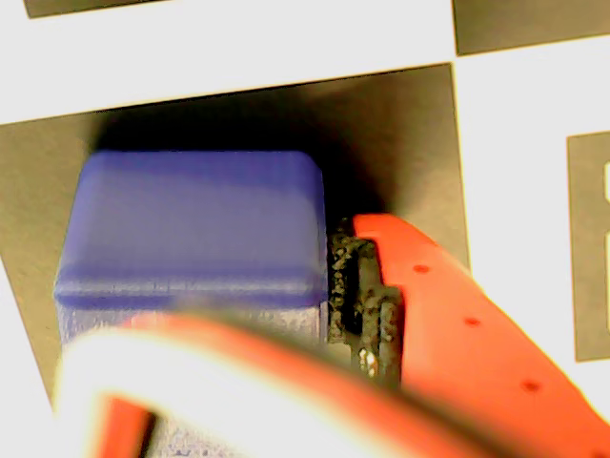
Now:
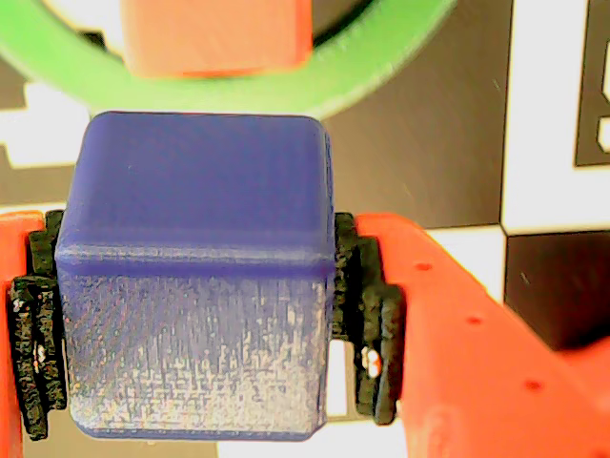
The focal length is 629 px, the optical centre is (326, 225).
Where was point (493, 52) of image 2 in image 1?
out of view
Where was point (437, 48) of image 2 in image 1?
out of view
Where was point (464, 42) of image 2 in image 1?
out of view
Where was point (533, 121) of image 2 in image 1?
out of view
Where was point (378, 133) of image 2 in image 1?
out of view
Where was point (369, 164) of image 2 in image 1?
out of view
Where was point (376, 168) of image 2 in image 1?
out of view
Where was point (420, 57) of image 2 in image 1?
out of view
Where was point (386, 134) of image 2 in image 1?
out of view
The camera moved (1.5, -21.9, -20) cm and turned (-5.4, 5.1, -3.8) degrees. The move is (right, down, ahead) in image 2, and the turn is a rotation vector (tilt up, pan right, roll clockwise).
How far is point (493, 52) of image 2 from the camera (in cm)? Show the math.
Same point in image 1: out of view, so can't triangulate
Depth ~ 13.0 cm
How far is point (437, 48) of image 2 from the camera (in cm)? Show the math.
Same point in image 1: out of view, so can't triangulate
Depth ~ 12.8 cm
